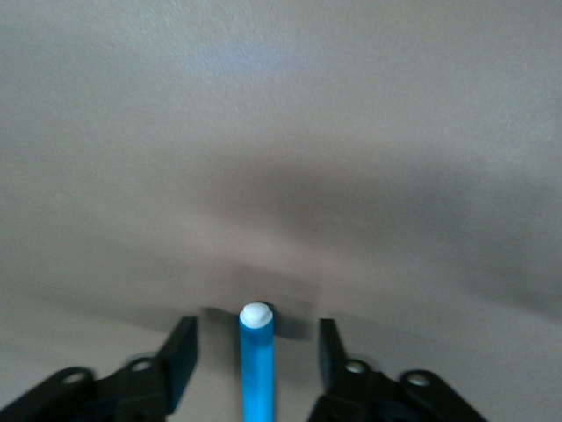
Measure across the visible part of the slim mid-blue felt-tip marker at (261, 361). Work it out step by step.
Actual size ≈ 1.5 cm
Edges: (241, 362), (273, 361)
Apparent size = √((273 − 241)² + (362 − 361)²) = 32 px
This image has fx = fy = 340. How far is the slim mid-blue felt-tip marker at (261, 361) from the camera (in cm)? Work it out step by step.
Depth = focal length × actual size / apparent size = 340 × 1.5 / 32 = 15.9 cm
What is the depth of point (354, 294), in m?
0.15
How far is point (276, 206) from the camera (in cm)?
14.3
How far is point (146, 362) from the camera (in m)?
0.12
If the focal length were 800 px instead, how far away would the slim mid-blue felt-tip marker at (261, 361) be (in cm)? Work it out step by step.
Depth = focal length × actual size / apparent size = 800 × 1.5 / 32 = 37.5 cm
